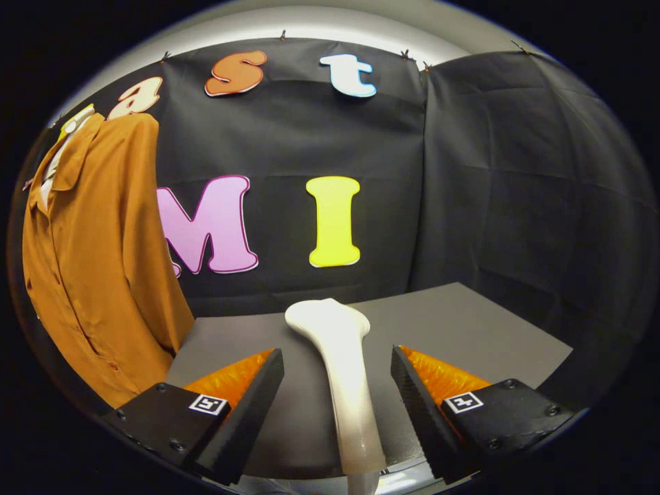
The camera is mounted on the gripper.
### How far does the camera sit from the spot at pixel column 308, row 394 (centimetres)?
18.6cm

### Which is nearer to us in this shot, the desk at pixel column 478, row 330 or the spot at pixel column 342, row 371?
the spot at pixel column 342, row 371

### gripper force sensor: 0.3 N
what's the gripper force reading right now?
the gripper force sensor reads 0.3 N.

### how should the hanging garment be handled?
gently, without snagging or pulling the fabric

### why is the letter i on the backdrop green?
it's actually yellow, not green.

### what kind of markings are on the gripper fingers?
small black and white square tags

